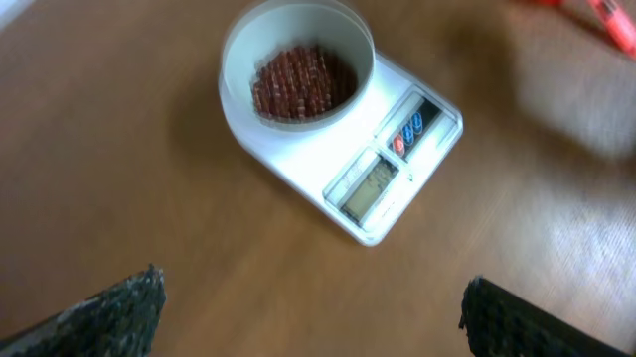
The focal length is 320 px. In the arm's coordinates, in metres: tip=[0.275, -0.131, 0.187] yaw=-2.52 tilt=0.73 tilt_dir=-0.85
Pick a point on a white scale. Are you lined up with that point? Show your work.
White scale: pixel (339, 163)
Spot straight below the gripper: (335, 277)
Gap right in the picture ≈ 0.005 m
Gap up in the picture ≈ 0.101 m
Picture right, in the arm's axes = (cos(yaw), sin(yaw)) = (cos(-2.52), sin(-2.52)) = (-0.813, -0.582)
Picture up, in the arm's axes = (-sin(yaw), cos(yaw)) = (0.582, -0.813)
Move = gap right × picture right + gap up × picture up = 0.005 × (-0.813, -0.582) + 0.101 × (0.582, -0.813) = (0.055, -0.085) m
Target = tip + move = (0.275, -0.131) + (0.055, -0.085) = (0.330, -0.216) m
Distance to move = √(0.055² + (-0.085)²) = 0.101 m
Lined up (within 0.02 m)? 0.101 ≥ 0.02, so no
